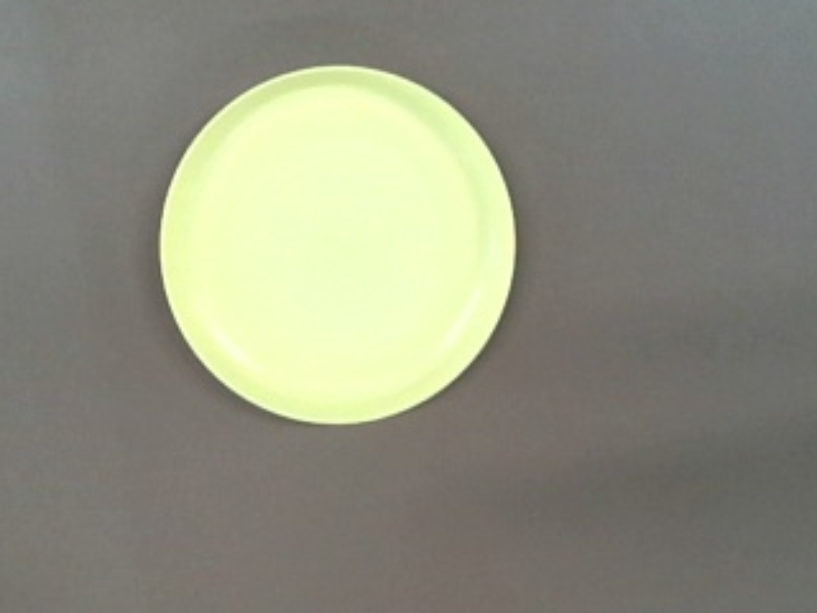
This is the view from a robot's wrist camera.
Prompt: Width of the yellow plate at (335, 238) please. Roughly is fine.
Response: 18 centimeters

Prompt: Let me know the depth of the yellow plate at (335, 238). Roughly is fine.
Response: 52 centimeters

